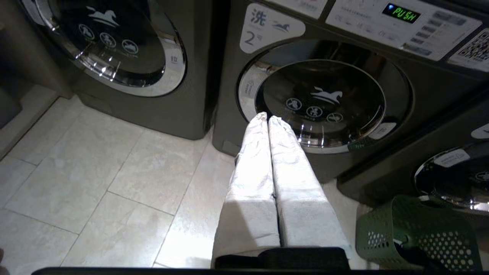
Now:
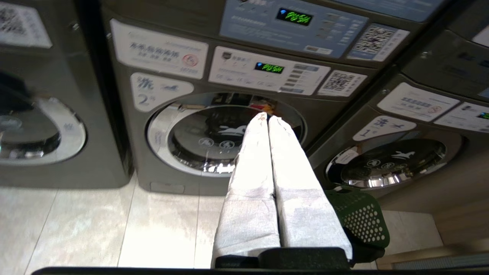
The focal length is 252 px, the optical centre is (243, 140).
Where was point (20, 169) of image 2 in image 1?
[121, 94]
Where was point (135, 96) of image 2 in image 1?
[244, 32]
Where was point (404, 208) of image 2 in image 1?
out of view
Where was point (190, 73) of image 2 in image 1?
[308, 9]
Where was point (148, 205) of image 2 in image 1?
[216, 163]
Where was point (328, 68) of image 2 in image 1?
[478, 23]
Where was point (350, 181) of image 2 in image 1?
[443, 195]
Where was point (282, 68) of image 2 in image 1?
[416, 15]
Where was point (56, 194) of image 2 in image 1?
[143, 131]
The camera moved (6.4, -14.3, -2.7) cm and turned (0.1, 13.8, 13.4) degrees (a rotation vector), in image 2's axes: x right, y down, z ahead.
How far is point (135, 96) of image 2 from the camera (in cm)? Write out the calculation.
Same point in image 1: (244, 32)
Lens distortion: small
Corrected for the turn = (244, 32) rotated by (-0.1, -13.8, -13.4) degrees = (156, 38)
Shift in y = 38 - 96 = -58 px
Pixels from centre = 38 - 140 = -102 px
Depth = (focal length * move down - pixels from centre * move ahead) / shift = (252 * (-14.3) - (-102) * (-2.7)) / (-58) = (-3603.6 - 275.4) / (-58) = -3879 / (-58) = 66.9 cm
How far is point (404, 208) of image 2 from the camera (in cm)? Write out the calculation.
Same point in image 1: out of view, so can't triangulate
Depth ~ 161.0 cm
